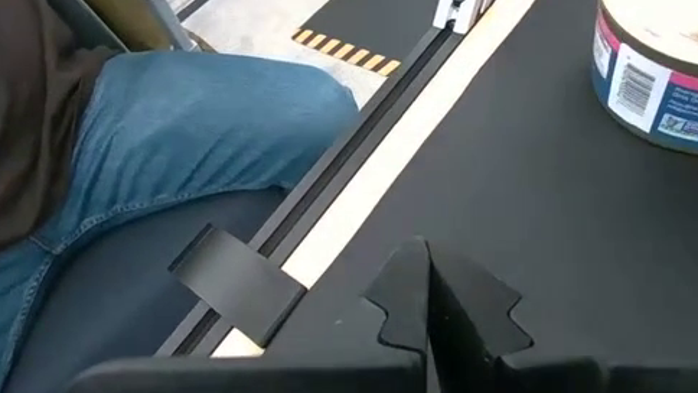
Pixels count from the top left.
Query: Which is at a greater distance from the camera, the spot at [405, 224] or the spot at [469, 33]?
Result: the spot at [469, 33]
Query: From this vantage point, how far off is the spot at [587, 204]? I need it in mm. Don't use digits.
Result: one hundred sixty-three millimetres
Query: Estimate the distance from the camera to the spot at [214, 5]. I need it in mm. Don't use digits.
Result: one thousand eight hundred one millimetres
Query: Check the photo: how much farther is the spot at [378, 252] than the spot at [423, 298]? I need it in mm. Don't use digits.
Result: ninety-nine millimetres
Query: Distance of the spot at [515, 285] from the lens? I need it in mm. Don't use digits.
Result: one hundred fifty-four millimetres
